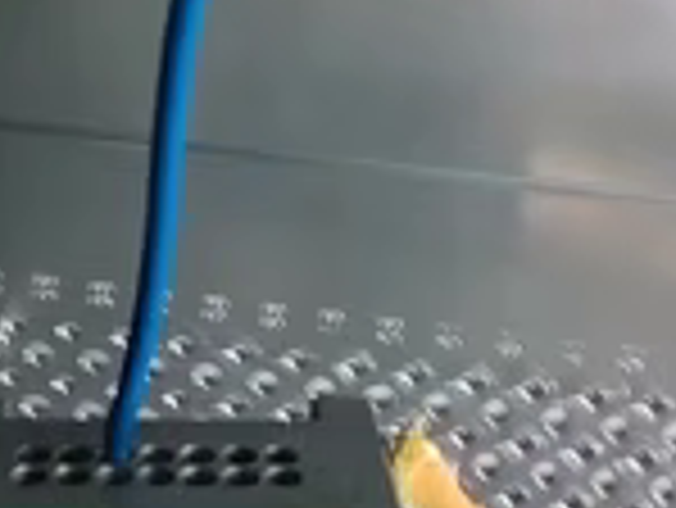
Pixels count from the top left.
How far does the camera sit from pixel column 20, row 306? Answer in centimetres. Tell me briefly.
46.7 cm.
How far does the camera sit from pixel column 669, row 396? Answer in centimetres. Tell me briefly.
48.2 cm.
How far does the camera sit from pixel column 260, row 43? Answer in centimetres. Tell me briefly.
44.4 cm.
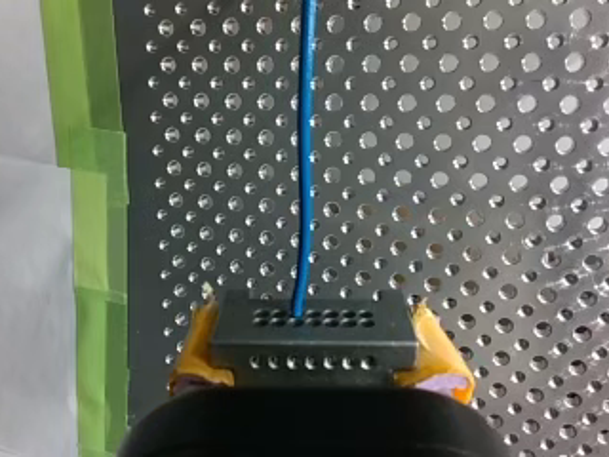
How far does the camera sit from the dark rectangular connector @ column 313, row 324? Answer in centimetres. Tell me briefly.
11.6 cm.
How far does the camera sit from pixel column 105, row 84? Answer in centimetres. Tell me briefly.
35.4 cm.
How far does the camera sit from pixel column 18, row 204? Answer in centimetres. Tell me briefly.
39.5 cm.
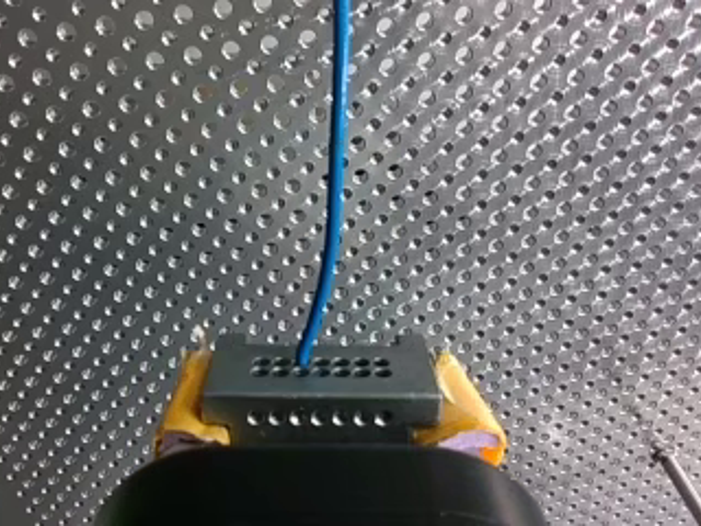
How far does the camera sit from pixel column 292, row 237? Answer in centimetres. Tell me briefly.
40.4 cm.
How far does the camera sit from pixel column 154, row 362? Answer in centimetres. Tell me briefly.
44.6 cm.
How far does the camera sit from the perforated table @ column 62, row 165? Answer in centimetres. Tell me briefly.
36.5 cm.
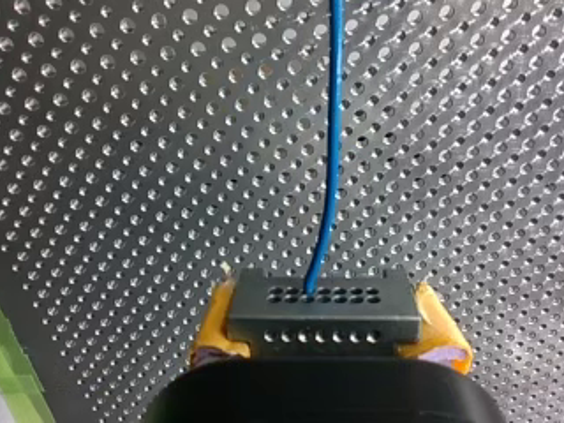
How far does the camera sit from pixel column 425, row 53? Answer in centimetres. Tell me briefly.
34.9 cm.
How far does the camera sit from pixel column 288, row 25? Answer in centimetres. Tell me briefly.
34.3 cm.
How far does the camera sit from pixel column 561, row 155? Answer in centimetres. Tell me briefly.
38.6 cm.
